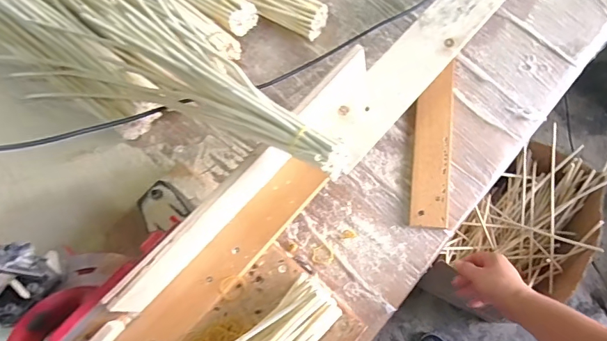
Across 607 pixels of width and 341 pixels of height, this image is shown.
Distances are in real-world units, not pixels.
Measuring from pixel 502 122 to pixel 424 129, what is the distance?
0.134m

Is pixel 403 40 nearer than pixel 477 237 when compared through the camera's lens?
Yes

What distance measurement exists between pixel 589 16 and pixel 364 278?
0.620m

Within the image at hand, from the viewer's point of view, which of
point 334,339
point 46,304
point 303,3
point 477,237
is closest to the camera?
point 334,339

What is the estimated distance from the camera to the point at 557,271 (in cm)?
90.3

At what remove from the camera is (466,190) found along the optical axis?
0.644 metres

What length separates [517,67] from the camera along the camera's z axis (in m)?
0.690

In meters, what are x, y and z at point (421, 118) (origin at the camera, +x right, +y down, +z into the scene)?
(0.202, -0.088, 0.685)

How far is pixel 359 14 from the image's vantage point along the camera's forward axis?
78.3cm

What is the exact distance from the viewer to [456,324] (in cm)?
124.0

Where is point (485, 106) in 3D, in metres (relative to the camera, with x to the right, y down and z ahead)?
(0.313, -0.110, 0.678)

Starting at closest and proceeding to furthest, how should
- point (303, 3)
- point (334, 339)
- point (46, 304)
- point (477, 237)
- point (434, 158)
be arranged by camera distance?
point (334, 339)
point (46, 304)
point (434, 158)
point (303, 3)
point (477, 237)

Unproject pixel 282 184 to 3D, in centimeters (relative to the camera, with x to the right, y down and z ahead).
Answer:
(-2.3, 1.8, 55.9)

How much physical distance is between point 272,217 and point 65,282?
0.291 meters

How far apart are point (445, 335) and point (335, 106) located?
98.6 centimetres

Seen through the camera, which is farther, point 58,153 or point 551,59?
point 58,153

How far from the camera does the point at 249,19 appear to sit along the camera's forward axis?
29.22 inches

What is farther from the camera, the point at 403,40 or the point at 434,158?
the point at 434,158

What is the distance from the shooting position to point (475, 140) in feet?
2.189

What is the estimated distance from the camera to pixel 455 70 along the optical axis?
711 mm

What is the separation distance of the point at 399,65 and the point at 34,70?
2.123 ft

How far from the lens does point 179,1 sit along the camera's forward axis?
730 mm

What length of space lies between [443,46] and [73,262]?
590mm
